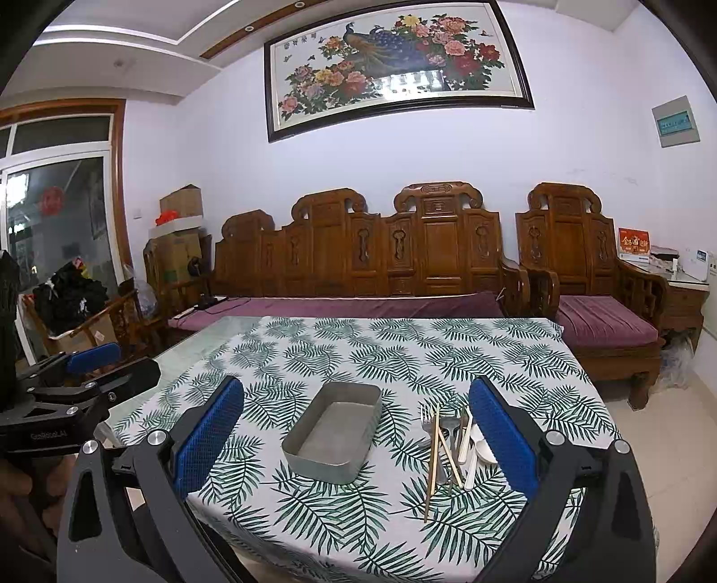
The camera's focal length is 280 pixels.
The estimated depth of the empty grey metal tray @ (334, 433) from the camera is 0.475 metres.
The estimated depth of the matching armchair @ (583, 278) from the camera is 1.208 metres.
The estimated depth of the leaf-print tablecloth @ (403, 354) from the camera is 0.734 metres.
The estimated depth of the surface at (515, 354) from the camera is 0.640 metres.
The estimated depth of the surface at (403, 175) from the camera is 1.530 metres.
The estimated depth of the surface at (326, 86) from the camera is 1.455 metres.
